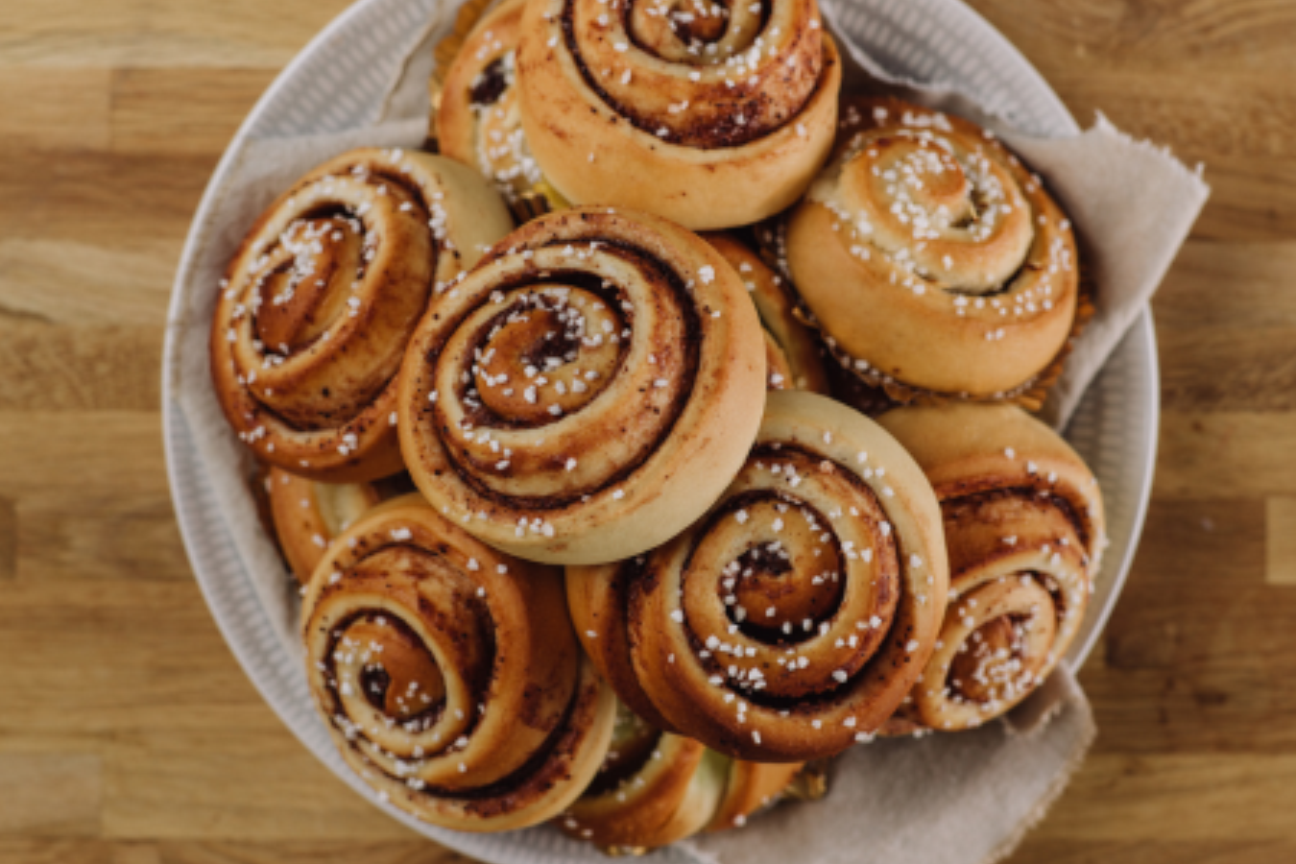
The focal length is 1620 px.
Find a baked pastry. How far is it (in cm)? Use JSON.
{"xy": [781, 594], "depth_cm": 37.6}
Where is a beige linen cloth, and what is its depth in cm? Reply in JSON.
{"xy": [876, 781], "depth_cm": 47.0}
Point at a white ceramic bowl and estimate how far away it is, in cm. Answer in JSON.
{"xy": [897, 47], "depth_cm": 45.7}
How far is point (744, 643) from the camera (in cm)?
37.6
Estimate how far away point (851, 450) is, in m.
0.382
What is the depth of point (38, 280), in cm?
50.1
